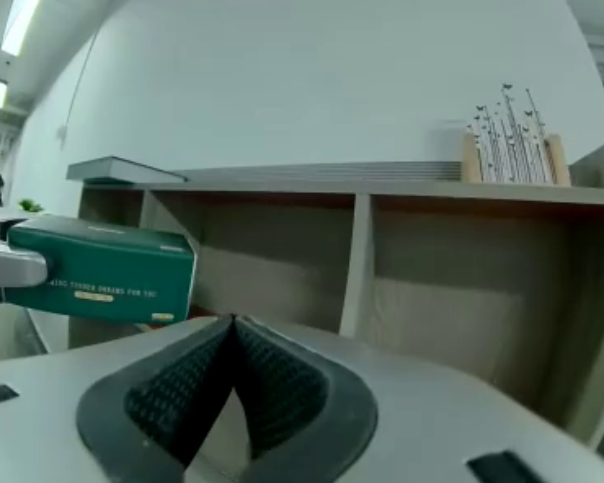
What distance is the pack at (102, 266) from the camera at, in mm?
approximately 146mm
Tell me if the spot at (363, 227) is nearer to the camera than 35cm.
yes
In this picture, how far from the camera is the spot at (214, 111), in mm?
approximately 456mm
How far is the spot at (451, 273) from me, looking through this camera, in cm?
approximately 30.3cm
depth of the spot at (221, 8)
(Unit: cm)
approximately 46.0cm
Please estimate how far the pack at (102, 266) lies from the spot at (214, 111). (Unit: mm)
approximately 435mm
